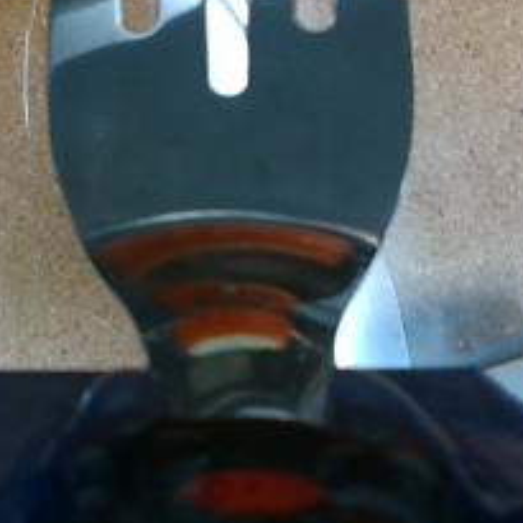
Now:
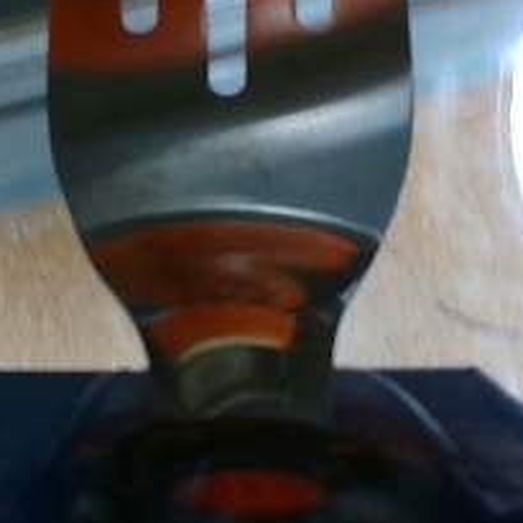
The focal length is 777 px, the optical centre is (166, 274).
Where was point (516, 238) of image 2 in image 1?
out of view
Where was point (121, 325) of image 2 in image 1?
hidden
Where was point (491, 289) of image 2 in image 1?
out of view
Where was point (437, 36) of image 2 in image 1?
out of view
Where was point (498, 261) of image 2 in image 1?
out of view
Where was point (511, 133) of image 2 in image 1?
out of view
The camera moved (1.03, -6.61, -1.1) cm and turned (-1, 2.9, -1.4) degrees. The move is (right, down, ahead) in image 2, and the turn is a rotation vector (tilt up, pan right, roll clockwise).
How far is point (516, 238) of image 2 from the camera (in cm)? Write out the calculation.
Match in image 1: out of view, so can't triangulate
Depth ≈ 27.3 cm
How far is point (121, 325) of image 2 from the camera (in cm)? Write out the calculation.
Match in image 1: hidden, so can't triangulate
Depth ≈ 26.1 cm
